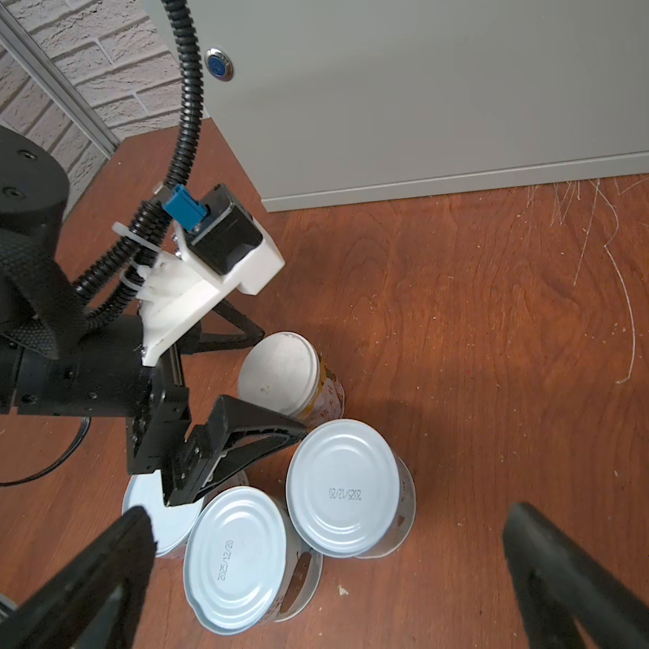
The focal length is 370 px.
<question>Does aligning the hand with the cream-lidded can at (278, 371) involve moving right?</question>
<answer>No</answer>
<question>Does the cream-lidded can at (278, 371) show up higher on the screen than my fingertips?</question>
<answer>Yes</answer>
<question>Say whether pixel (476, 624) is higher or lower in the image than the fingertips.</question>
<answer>Lower</answer>
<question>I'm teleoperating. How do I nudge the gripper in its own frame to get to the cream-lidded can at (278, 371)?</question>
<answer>Left: 33 mm, down: 69 mm and forward: 163 mm</answer>
